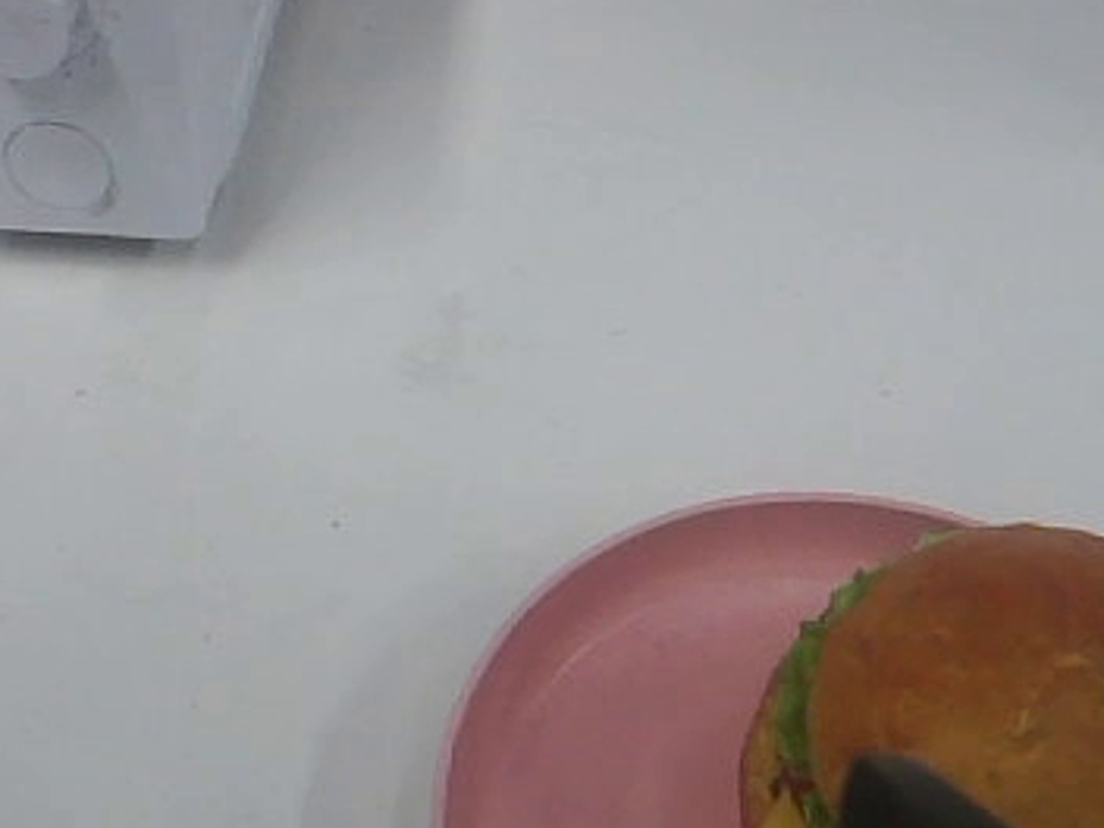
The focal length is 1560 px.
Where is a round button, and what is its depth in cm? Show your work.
Location: (58, 164)
Endpoints: (7, 167), (111, 167)
Span in the image = 111 - 7 = 104 px
True span ≈ 3.5 cm
Distance from the camera = focal length · true span / span in the image = 1560 · 3.5 / 104 = 52.5 cm
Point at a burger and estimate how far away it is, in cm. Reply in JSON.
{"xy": [1052, 666], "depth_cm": 29.2}
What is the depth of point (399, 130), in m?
0.595
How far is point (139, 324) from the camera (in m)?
0.525
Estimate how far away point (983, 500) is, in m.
0.461
